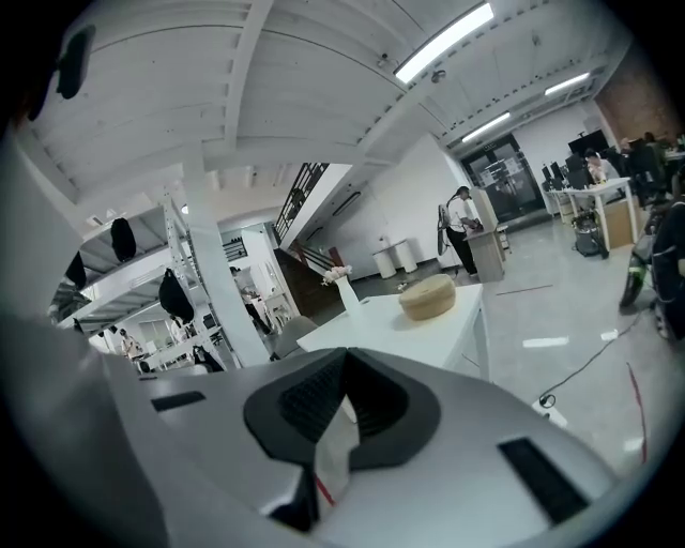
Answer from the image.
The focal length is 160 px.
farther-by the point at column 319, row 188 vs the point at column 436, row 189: 82 cm
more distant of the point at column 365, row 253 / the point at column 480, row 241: the point at column 365, row 253
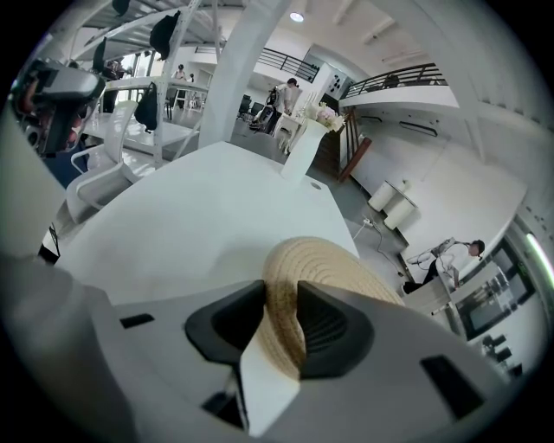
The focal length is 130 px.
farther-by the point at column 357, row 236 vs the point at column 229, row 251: 169 cm
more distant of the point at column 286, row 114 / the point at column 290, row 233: the point at column 286, row 114
